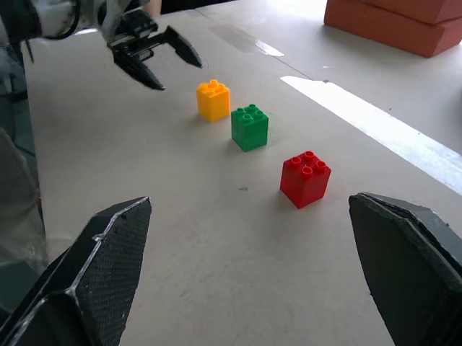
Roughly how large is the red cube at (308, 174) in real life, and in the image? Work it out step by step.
Physical size ≈ 4.6 cm
Edges: (285, 195), (323, 161)
Size in the image = sqrt((323 - 285)^2 + (195 - 161)^2) = 51 px
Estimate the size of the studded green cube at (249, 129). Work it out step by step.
Physical size ≈ 4.8 cm
Edges: (249, 105), (250, 149)
Size in the image = sqrt((250 - 249)^2 + (149 - 105)^2) = 44 px
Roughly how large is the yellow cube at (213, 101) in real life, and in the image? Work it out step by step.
Physical size ≈ 4.8 cm
Edges: (211, 81), (216, 120)
Size in the image = sqrt((216 - 211)^2 + (120 - 81)^2) = 39 px
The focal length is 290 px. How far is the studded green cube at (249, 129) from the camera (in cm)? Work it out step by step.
Distance = focal length * physical size / size in the image = 290 * 4.8 / 44 = 31.6 cm
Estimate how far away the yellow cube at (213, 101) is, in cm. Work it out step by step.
Distance = focal length * physical size / size in the image = 290 * 4.8 / 39 = 35.7 cm
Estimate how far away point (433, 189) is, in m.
0.264
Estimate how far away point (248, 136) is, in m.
0.306
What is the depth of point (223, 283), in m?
0.206
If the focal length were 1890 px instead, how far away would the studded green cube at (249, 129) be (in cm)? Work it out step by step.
Distance = focal length * physical size / size in the image = 1890 * 4.8 / 44 = 206.2 cm
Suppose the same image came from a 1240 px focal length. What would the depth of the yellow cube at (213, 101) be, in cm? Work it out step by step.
Distance = focal length * physical size / size in the image = 1240 * 4.8 / 39 = 152.6 cm
